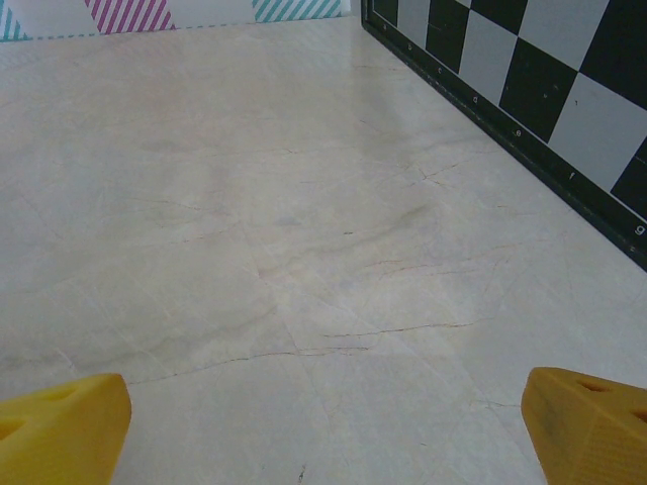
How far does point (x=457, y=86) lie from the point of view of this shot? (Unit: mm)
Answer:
259 millimetres
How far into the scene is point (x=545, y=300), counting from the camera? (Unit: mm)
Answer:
174 millimetres
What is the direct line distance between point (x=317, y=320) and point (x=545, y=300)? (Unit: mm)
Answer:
101 millimetres
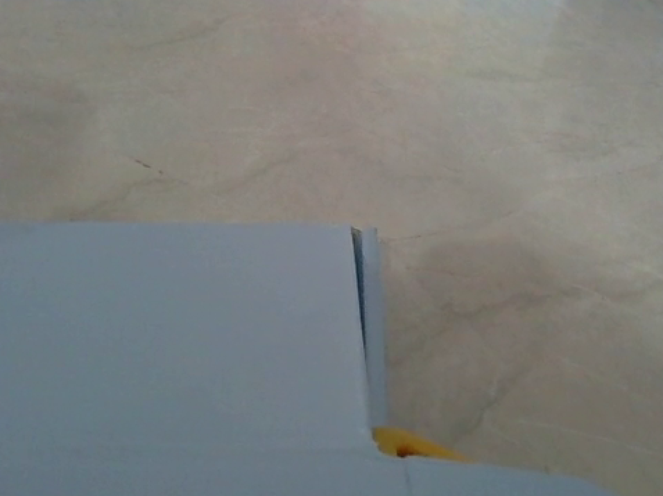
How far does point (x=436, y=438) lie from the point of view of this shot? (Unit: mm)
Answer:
168 millimetres
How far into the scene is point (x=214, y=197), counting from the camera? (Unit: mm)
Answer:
240 millimetres
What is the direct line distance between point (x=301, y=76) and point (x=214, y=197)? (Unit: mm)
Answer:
102 millimetres
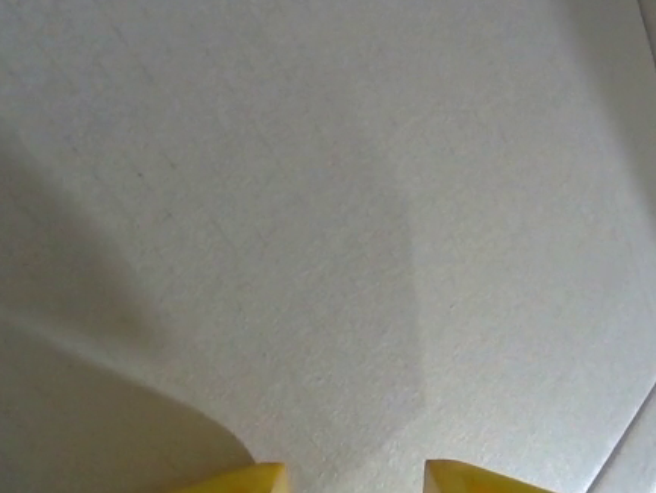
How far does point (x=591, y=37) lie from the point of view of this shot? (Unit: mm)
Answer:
129 millimetres
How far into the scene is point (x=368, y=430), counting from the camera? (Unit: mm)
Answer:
104 millimetres
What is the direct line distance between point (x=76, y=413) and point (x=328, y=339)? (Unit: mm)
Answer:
39 millimetres
